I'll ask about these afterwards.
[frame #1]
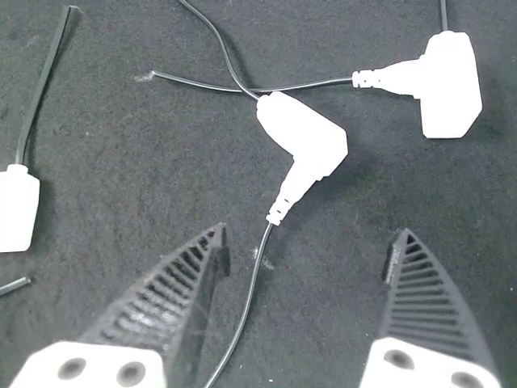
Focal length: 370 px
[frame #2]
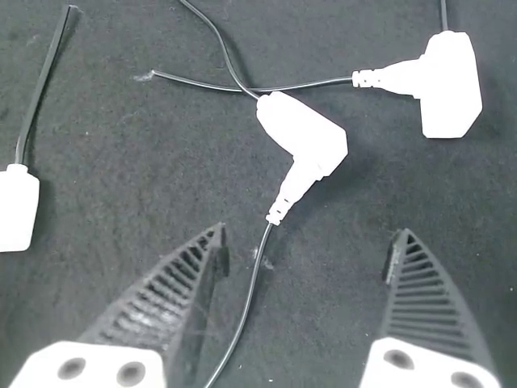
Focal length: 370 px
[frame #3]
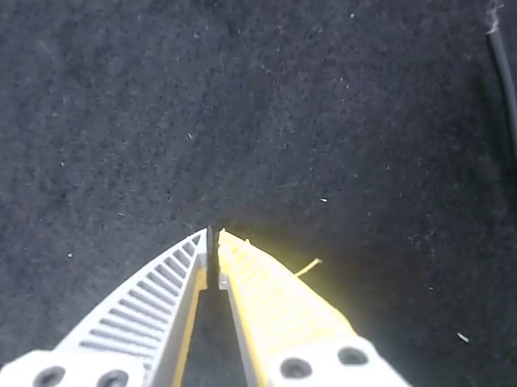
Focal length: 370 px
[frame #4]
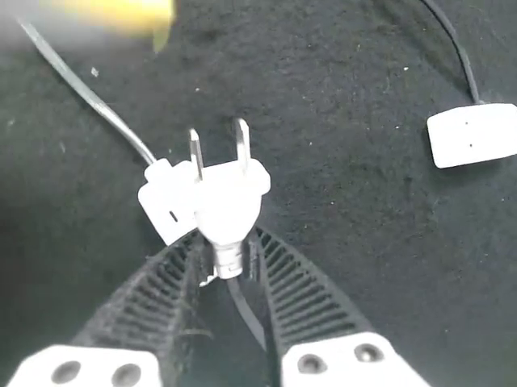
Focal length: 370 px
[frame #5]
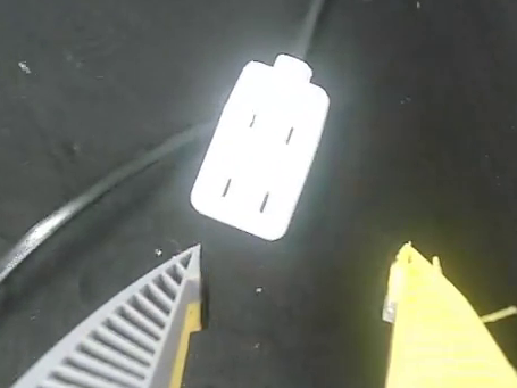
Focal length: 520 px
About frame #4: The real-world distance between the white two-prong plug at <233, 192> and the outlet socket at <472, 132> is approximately 5.8 in.
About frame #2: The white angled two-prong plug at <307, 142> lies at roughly 7.7 in from the camera.
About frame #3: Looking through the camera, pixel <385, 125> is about 4.9 in away.
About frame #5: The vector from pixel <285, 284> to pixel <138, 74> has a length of 3.5 in.
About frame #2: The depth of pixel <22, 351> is 8.6 in.
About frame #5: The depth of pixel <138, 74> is 7.1 in.
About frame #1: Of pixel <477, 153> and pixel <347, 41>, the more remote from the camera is pixel <347, 41>.
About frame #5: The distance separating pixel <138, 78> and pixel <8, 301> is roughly 3.4 in.
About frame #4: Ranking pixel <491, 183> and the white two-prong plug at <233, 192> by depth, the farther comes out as pixel <491, 183>.
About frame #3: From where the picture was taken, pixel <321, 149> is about 5.0 in away.
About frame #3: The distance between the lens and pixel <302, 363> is 2.8 in.
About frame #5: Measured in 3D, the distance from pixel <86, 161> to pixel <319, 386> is 4.3 in.
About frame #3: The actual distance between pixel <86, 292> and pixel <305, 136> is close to 3.7 in.
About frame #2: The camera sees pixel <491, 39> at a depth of 8.3 in.
